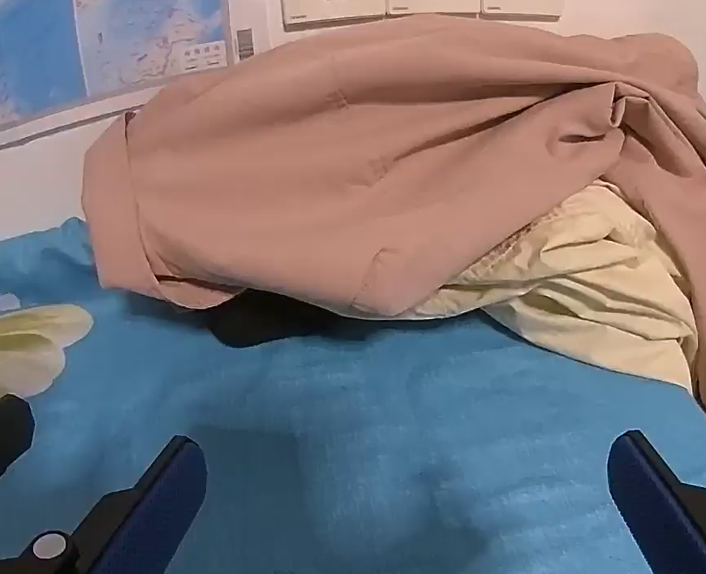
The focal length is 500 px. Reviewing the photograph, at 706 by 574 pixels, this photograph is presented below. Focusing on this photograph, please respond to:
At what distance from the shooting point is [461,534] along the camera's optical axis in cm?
22.9

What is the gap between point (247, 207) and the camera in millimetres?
325

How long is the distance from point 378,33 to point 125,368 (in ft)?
0.99

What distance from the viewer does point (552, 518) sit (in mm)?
230

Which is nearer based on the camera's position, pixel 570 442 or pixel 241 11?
pixel 570 442

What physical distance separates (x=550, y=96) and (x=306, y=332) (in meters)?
0.24

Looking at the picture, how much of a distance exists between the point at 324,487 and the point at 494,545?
0.10 m

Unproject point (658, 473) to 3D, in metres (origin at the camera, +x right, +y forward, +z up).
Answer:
(0.059, 0.081, -0.037)

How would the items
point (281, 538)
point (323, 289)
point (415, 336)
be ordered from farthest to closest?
point (415, 336) → point (323, 289) → point (281, 538)

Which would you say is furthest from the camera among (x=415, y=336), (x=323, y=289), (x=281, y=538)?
(x=415, y=336)

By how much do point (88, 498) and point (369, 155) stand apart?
27.6 cm

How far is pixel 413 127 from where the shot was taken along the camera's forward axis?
12.08 inches

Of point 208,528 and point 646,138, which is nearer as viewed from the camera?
point 208,528

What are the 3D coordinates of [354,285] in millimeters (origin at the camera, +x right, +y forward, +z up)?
(1, 288, 1)

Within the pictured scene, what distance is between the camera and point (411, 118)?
308 mm

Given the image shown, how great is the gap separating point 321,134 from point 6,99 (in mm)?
307

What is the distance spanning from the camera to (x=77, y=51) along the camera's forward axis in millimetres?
349

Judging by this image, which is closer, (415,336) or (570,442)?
(570,442)

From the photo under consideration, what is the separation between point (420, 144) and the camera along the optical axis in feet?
1.00

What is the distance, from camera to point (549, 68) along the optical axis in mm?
300

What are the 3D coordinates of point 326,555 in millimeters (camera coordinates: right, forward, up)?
(-16, 226, -133)

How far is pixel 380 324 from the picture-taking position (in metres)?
0.37

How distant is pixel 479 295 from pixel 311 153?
13.9 centimetres
